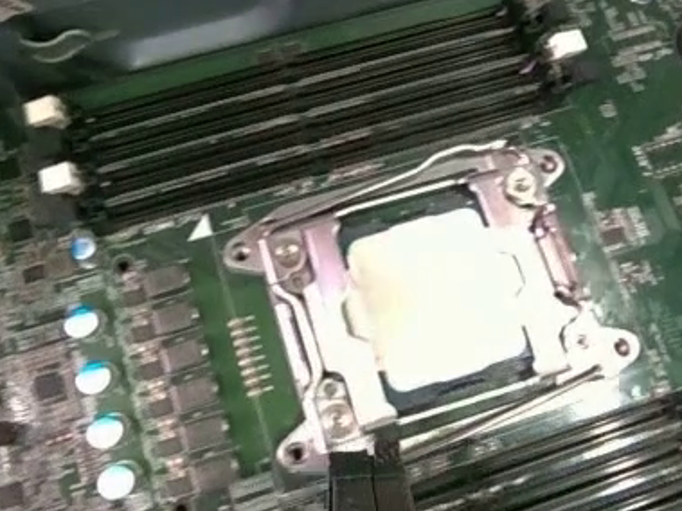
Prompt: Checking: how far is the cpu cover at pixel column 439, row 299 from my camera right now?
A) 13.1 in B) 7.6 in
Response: B

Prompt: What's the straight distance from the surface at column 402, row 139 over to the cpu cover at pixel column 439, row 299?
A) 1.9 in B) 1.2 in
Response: A

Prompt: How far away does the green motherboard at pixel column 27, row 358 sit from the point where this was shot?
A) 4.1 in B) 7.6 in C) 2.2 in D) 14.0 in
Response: B

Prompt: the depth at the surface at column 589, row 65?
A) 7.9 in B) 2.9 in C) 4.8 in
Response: A

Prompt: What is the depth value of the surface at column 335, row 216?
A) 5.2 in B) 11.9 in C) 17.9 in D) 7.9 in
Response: D

